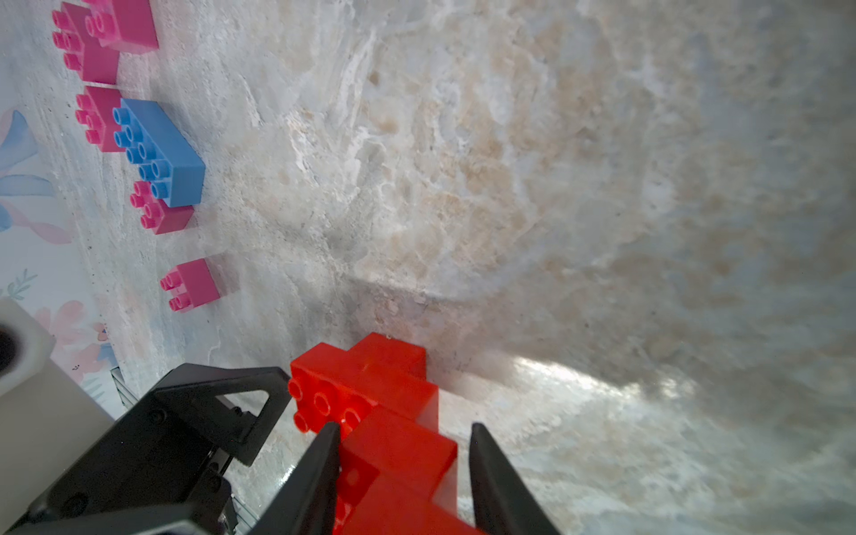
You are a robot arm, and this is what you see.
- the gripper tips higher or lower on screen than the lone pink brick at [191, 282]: lower
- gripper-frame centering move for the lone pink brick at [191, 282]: left 6.4 inches; down 0.8 inches
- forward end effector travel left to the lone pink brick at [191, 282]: 5.1 inches
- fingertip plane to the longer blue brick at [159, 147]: 5.1 inches
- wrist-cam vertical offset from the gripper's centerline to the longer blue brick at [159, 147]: up 2.7 inches
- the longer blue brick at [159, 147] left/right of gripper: left
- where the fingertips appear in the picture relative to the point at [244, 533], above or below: above
